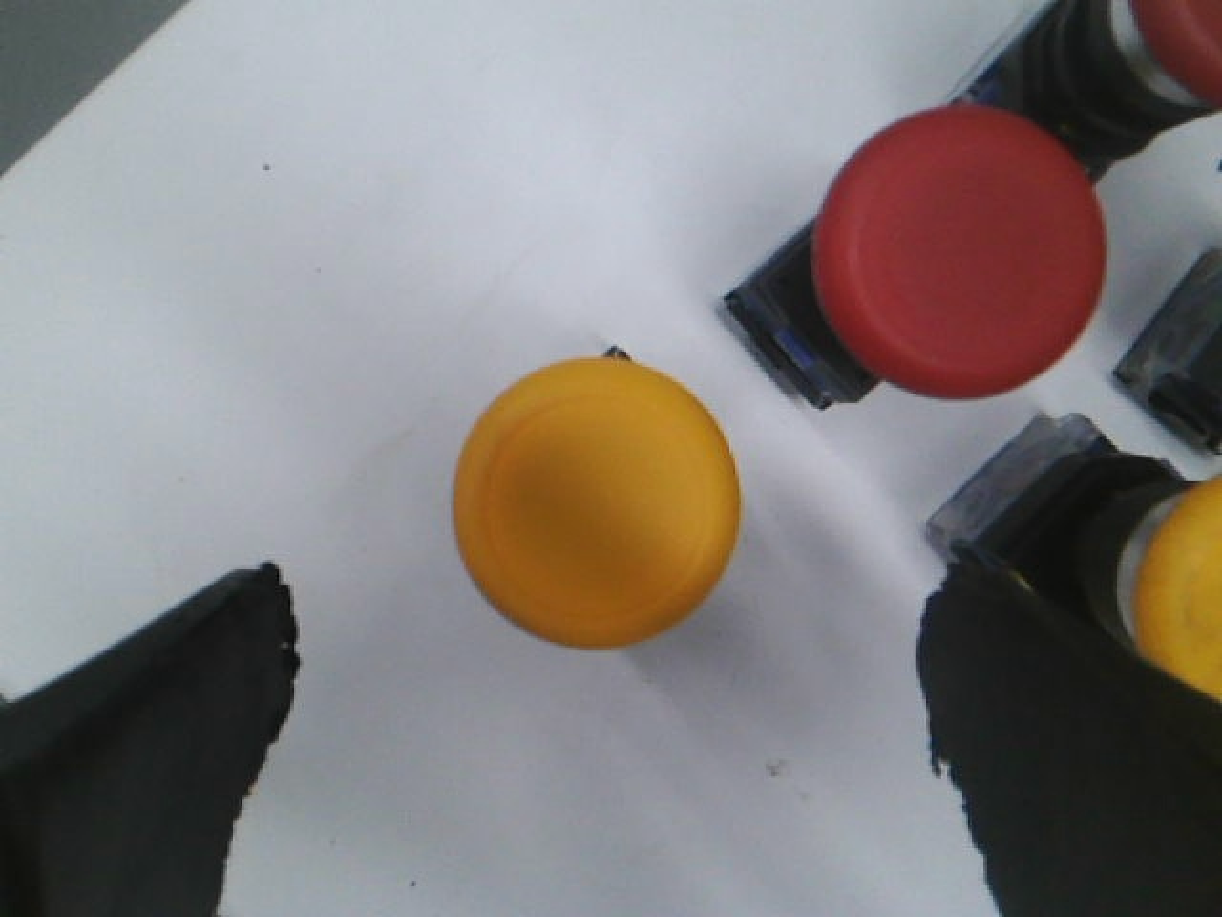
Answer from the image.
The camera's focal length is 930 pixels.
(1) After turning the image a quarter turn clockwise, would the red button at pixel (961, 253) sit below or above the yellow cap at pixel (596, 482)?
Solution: below
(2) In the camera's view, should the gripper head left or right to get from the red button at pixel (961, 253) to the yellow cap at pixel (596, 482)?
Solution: left
